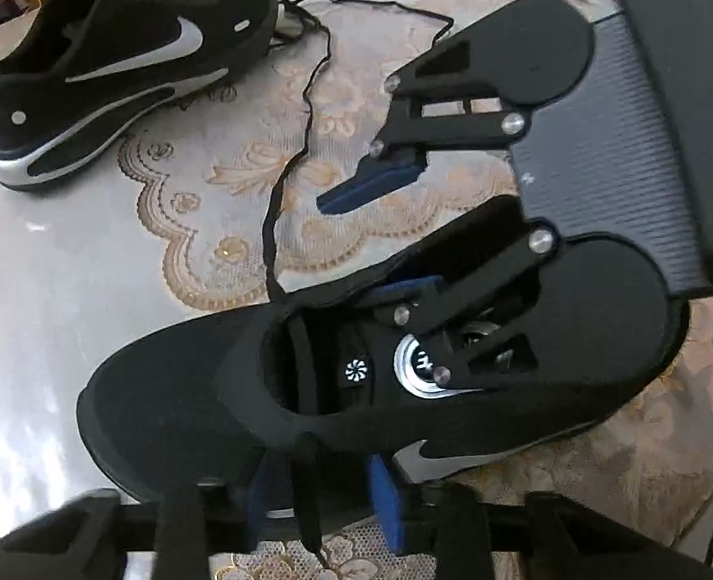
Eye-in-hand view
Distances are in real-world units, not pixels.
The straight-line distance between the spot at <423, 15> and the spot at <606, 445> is 19 inches.
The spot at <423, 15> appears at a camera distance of 19 inches.
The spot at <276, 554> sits 8 inches from the camera.
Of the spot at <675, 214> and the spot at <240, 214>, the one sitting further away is the spot at <240, 214>.
